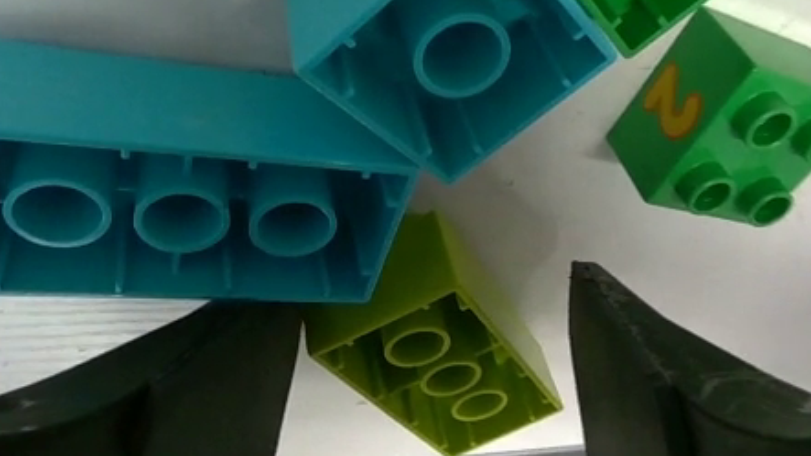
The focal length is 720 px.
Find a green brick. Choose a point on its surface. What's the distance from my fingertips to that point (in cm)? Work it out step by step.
Where the fingertips would meet: pixel (430, 276), depth ≈ 14.9 cm
Green brick: pixel (746, 110), depth ≈ 11.9 cm
Ahead = object depth - fingertip depth = 11.9 - 14.9 = -3.0 cm
Right of the fingertips ≈ 5.3 cm
Down from the fingertips ≈ -3.1 cm
Straight-line distance = √(ahead² + right² + down²) = √((-3.0)² + 5.3² + (-3.1)²) = 6.8 cm
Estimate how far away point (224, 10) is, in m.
0.105
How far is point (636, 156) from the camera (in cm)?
13.6
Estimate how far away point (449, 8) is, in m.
0.091
